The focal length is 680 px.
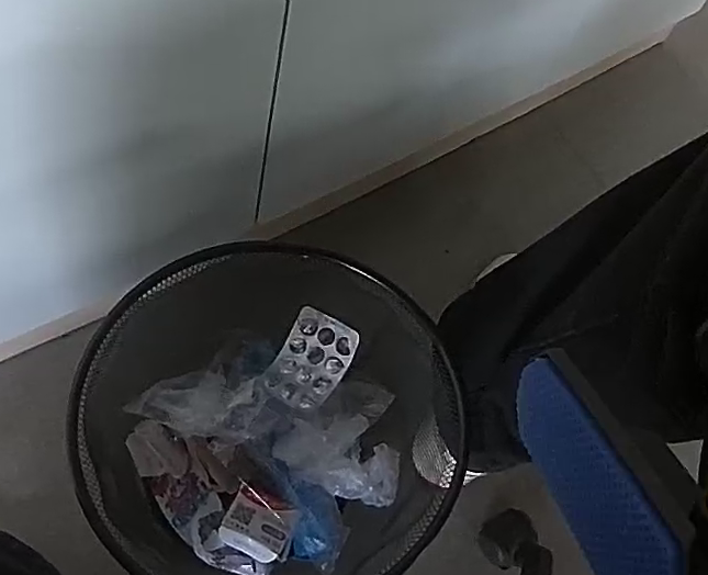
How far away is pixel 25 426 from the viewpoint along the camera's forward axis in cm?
67.1

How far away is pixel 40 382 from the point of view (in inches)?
27.15

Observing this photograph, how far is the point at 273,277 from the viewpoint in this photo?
1.816ft

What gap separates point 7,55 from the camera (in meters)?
0.31

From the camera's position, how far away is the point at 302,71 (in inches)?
19.47

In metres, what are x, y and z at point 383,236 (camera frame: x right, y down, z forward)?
(0.036, -0.062, 0.825)

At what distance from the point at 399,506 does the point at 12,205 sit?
389 mm

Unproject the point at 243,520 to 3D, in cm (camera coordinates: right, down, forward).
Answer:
(-7.8, 18.1, 49.3)

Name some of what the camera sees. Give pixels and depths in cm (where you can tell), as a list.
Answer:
- small carton (253, 527): 49.1 cm
- silver blister pack (316, 348): 58.6 cm
- black mesh bin (94, 384)

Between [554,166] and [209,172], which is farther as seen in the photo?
[554,166]

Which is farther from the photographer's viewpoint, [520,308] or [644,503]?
[520,308]

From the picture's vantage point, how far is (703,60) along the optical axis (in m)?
1.05

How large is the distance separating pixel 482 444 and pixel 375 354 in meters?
0.17

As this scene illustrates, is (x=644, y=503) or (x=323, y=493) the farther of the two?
(x=323, y=493)

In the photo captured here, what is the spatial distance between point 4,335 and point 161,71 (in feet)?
1.17

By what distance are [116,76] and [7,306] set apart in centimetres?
28.7

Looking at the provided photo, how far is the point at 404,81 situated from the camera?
2.004 feet

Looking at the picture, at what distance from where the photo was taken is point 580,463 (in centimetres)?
9.5
